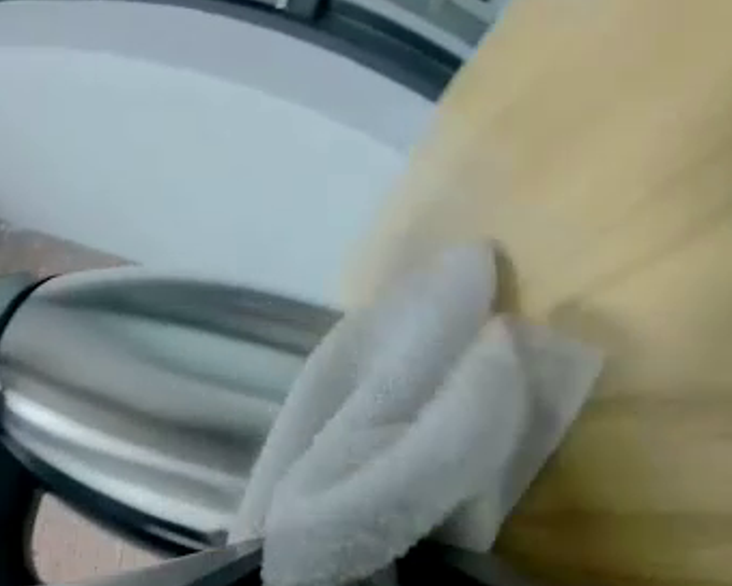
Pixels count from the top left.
further back: the spot at pixel (248, 205) or the spot at pixel (93, 212): spot at pixel (93, 212)
depth at the spot at pixel (261, 132) (cm): 70
the spot at pixel (119, 119) depth from viewpoint (cm): 69
depth at the spot at pixel (80, 214) (cm): 111
